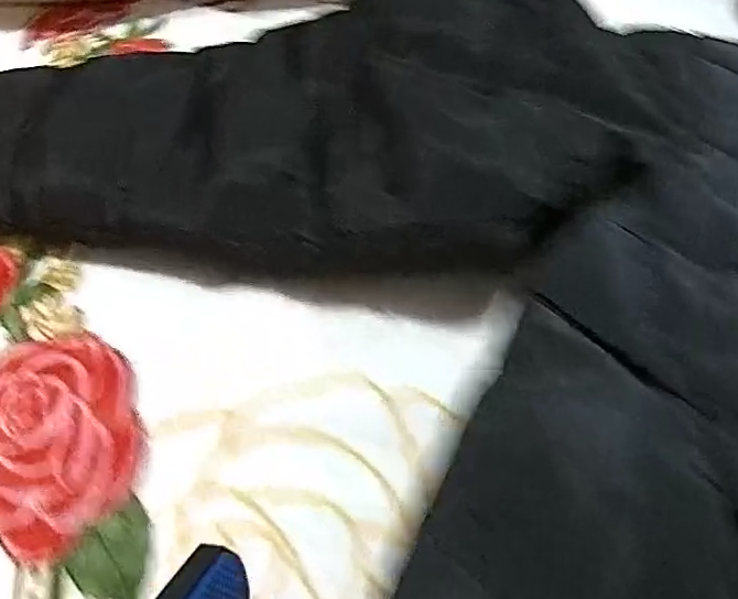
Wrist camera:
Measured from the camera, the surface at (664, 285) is 0.234 m away.
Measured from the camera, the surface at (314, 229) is 0.272 m away.
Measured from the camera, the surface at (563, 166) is 0.257 m away.
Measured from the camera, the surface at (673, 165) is 0.266 m away.
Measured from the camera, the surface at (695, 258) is 0.242 m away.
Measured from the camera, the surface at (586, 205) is 0.253 m away.
